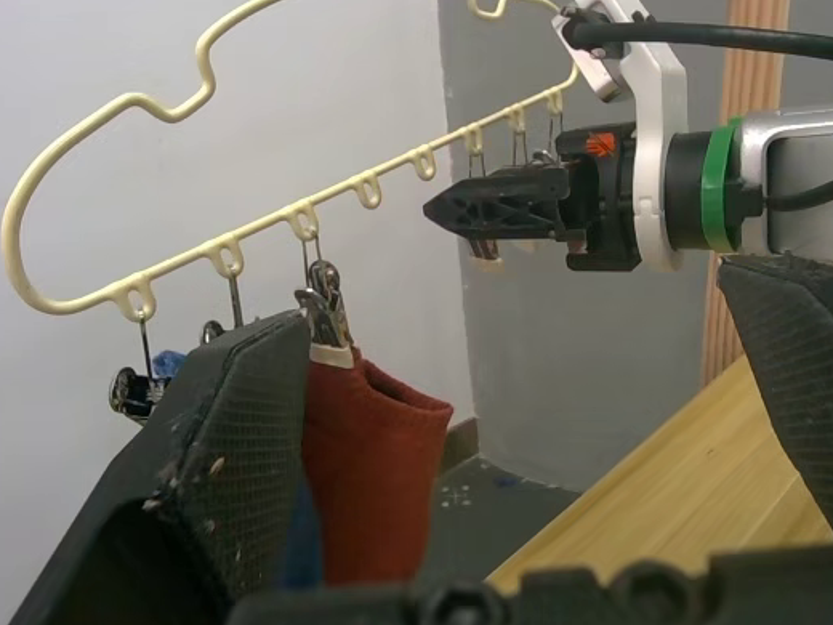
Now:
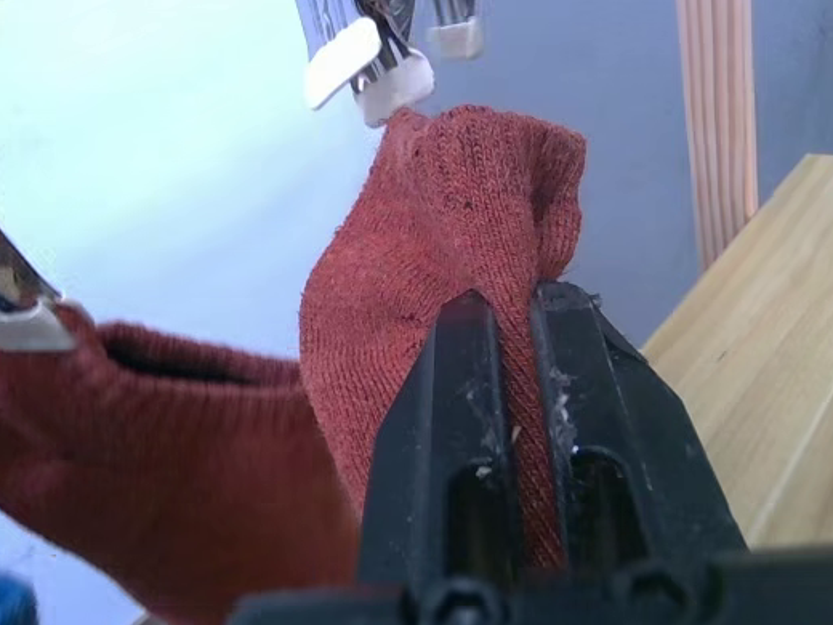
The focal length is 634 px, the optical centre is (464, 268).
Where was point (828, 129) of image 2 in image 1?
hidden
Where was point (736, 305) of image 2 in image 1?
[724, 415]
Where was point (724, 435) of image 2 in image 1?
[702, 509]
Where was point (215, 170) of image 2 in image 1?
hidden
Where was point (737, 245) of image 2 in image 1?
[732, 369]
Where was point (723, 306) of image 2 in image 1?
[715, 415]
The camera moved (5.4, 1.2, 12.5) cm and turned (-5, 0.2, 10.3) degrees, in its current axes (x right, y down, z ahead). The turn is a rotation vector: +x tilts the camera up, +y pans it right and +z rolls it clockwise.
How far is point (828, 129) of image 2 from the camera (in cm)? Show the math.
Match in image 1: hidden, so can't triangulate
Estimated depth ≈ 97.7 cm
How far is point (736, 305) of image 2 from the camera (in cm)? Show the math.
Match in image 1: (724, 415)
Lens distortion: small
Without the rotation = (724, 415) rotated by (5, -0.2, -10.3) degrees = (735, 310)
Disparity in y = 310 − 305 = 5 px, too small to triangulate
Estimated depth ≈ 38.4 cm
